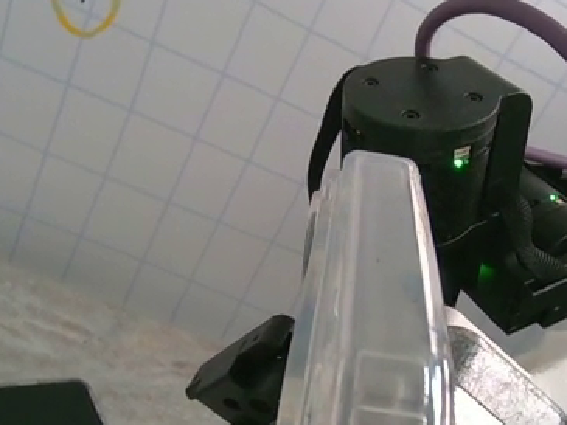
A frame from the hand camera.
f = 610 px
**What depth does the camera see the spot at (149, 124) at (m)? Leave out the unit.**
0.71

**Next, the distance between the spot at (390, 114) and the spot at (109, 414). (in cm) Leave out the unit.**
47

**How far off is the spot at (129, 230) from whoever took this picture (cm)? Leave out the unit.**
76

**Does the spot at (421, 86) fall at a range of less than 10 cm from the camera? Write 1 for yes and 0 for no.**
0

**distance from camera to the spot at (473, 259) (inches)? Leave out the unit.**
11

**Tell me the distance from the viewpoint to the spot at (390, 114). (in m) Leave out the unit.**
0.21

